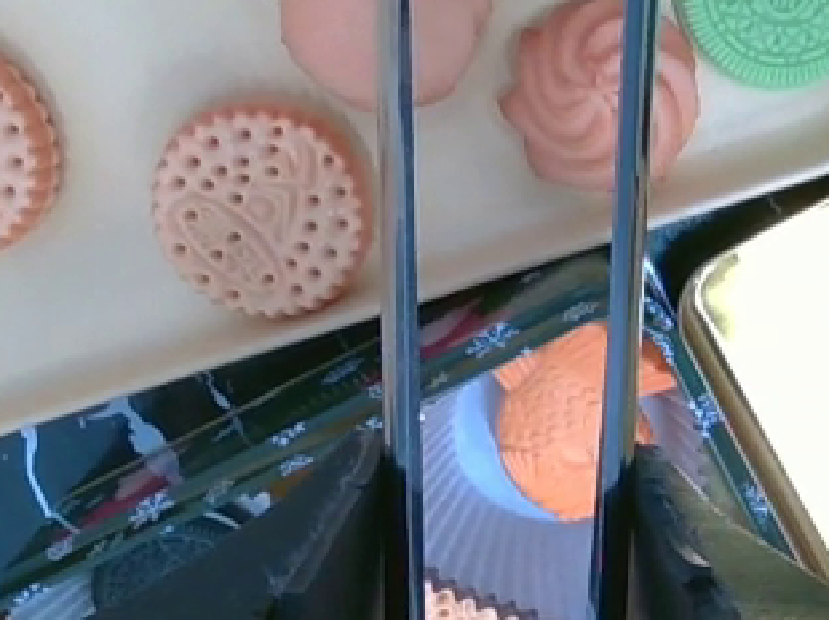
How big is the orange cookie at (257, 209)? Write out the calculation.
Actual span ≈ 4.7 cm
Edges: (153, 209), (367, 209)
Span in pixels = 367 - 153 = 214 px
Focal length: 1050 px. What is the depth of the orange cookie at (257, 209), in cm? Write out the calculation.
Distance from the camera = focal length · actual span / span in pixels = 1050 · 4.7 / 214 = 23.1 cm
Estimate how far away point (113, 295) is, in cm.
24.5
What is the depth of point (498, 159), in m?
0.23
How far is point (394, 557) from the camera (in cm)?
13.2
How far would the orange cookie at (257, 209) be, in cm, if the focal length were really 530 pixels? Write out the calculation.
Distance from the camera = focal length · actual span / span in pixels = 530 · 4.7 / 214 = 11.6 cm
